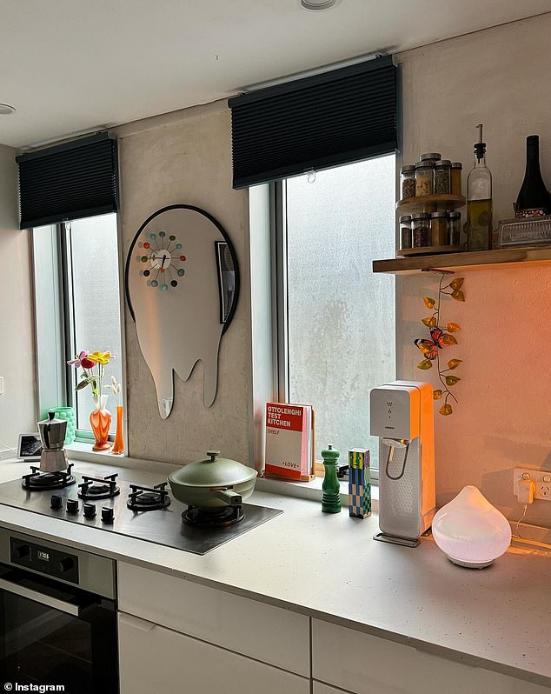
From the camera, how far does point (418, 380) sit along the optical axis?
200 cm

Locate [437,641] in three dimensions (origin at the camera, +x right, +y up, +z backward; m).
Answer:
(0.33, -0.61, -1.28)

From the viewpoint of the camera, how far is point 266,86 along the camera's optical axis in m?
2.24

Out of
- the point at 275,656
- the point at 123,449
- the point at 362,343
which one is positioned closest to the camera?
the point at 275,656

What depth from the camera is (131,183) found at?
2.70 meters

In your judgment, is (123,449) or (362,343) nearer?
(362,343)

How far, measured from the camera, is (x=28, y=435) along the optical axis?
291 centimetres

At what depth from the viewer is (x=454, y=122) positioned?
6.19 ft

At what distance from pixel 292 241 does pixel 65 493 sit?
132 centimetres

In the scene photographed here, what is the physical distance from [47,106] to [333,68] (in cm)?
116

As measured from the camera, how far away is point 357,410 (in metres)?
2.29

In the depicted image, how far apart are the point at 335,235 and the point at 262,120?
49cm

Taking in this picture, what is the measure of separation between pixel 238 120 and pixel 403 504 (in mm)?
1491

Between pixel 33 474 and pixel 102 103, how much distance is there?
1.51 meters

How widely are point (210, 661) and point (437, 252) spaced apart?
1.25m

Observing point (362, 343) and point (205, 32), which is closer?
point (205, 32)

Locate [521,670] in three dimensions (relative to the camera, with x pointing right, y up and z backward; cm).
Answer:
(47, -61, -118)

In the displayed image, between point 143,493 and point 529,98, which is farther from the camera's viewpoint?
point 143,493

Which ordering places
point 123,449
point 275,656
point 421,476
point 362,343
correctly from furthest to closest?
point 123,449 > point 362,343 > point 421,476 > point 275,656

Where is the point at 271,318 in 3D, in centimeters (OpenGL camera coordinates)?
(-2, 11, -248)

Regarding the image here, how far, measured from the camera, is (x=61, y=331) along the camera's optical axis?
3205 mm

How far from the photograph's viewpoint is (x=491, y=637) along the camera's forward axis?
129 cm

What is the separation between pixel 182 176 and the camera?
2.54 meters
